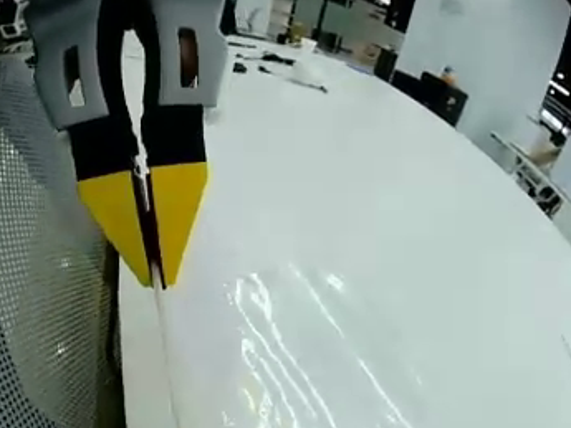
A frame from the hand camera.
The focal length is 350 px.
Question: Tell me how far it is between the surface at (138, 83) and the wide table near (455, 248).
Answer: It comes to 58.8 centimetres.

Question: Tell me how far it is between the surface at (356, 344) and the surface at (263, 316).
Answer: It comes to 7.5 centimetres.

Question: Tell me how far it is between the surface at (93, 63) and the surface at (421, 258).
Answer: It comes to 36.6 centimetres.

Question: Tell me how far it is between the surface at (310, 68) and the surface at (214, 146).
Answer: It comes to 56.8 centimetres.

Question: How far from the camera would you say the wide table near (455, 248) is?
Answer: I'd estimate 43.3 centimetres.

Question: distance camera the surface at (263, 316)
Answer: I'd estimate 23.7 centimetres.

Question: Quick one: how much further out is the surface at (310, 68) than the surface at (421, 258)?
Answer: It's 50.3 centimetres farther away.

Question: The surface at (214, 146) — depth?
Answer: Close to 42.8 centimetres.

